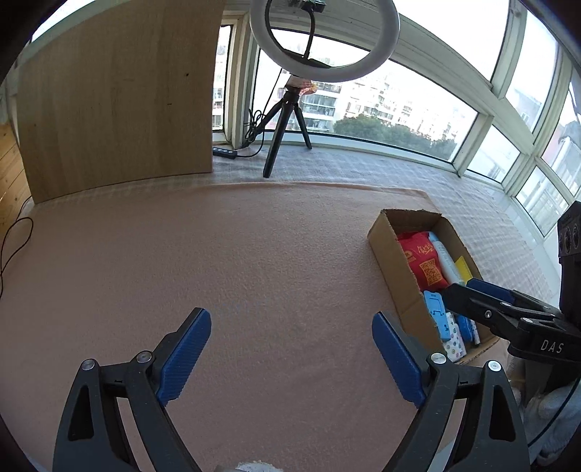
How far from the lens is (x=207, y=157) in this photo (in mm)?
397

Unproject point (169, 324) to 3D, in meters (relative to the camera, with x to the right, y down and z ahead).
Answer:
(-0.145, 0.092, 0.227)

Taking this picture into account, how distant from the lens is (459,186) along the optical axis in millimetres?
664

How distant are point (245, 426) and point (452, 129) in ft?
3.40

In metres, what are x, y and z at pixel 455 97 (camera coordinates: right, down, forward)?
(0.589, -0.544, 0.502)

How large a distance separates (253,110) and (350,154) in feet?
0.98

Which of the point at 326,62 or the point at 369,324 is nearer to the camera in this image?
the point at 369,324

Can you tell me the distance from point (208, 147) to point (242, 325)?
0.33 m

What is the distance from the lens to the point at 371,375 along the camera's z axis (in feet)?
0.75

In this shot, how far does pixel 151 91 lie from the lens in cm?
27.2

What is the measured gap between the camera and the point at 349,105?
1.745ft

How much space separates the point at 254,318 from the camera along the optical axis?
0.25 metres

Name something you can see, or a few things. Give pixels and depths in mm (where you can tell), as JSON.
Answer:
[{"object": "cardboard box", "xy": [386, 240], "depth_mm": 312}, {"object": "wooden board", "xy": [116, 94]}, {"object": "light blue phone stand", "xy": [436, 312]}, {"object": "red bag", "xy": [423, 261], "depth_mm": 285}, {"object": "black tripod", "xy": [283, 122], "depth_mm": 396}]

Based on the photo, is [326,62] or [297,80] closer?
[326,62]

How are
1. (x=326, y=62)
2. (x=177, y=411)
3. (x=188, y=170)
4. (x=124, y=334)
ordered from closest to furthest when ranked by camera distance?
(x=177, y=411) → (x=124, y=334) → (x=326, y=62) → (x=188, y=170)

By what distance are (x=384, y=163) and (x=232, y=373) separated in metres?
0.65

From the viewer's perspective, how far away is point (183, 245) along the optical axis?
30.0 cm

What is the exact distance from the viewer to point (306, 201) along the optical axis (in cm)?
40.4
